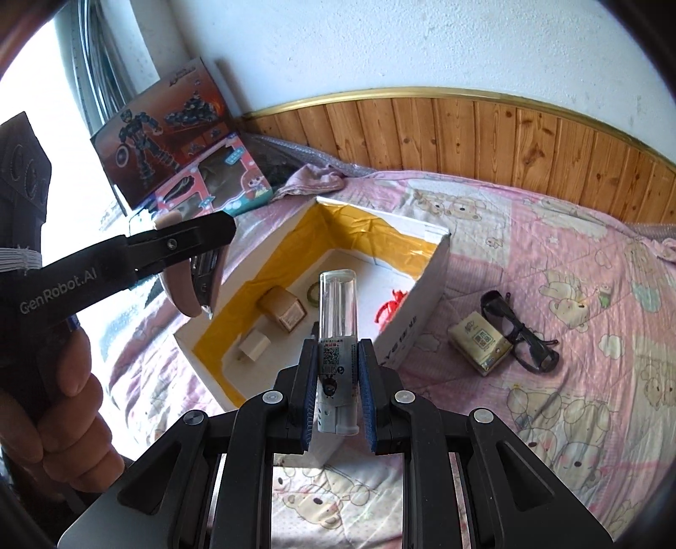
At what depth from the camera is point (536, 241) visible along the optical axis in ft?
1.24

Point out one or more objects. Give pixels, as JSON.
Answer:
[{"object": "clear-capped white tube", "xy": [336, 338]}]

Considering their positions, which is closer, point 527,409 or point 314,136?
point 527,409

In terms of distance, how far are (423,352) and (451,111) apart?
0.48m

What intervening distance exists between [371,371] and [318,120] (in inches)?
27.02

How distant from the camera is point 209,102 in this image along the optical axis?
595mm

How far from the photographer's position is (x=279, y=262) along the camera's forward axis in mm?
400

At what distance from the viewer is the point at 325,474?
24.6cm

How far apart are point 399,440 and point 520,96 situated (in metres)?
0.58

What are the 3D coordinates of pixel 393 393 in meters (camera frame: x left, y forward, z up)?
(-0.020, 0.080, -0.038)

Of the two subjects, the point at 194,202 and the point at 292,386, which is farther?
the point at 194,202

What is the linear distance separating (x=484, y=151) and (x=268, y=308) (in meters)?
0.54

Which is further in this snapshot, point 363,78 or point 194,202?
point 194,202

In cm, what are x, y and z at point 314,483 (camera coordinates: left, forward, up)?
(2.4, 23.9, -24.2)

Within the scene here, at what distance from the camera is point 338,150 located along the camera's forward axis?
65.3cm

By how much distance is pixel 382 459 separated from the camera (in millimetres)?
244

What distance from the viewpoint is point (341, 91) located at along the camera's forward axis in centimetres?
51.1

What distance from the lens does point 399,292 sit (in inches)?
14.76
